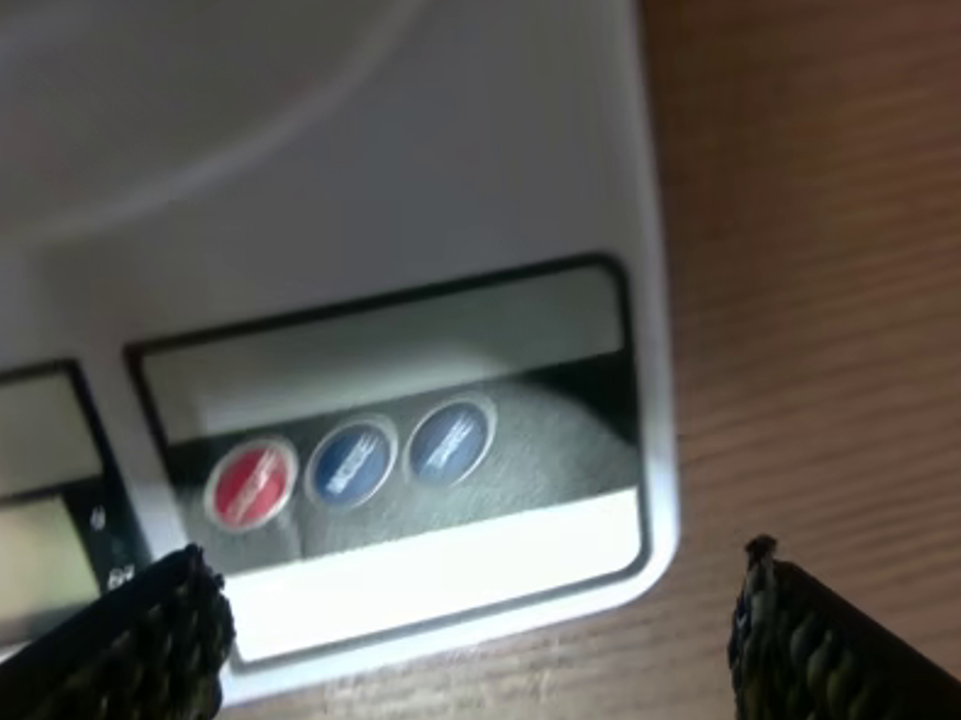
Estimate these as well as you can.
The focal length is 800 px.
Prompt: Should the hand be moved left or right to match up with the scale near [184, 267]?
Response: left

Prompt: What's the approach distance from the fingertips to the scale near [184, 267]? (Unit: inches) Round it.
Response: 1

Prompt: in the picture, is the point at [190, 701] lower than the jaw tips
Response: Yes

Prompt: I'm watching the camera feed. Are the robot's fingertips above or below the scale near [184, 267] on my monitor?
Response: Below

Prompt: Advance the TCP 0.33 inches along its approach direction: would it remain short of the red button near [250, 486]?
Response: Yes

